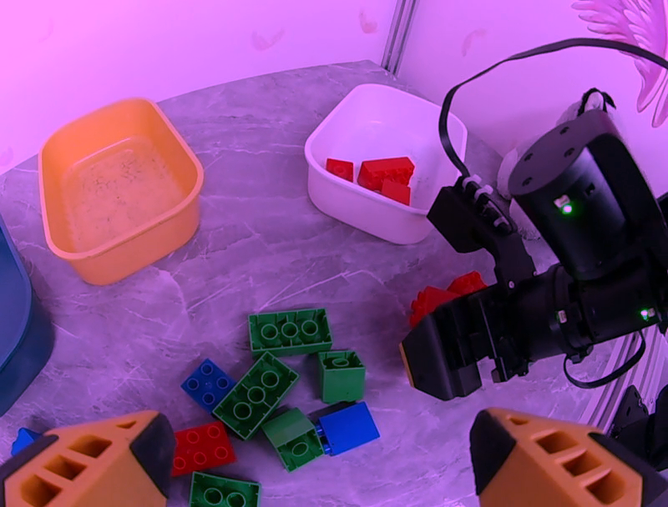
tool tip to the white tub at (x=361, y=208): 10.2 inches
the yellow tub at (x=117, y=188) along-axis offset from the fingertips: 11.5 inches
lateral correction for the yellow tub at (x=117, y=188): left by 9.5 inches
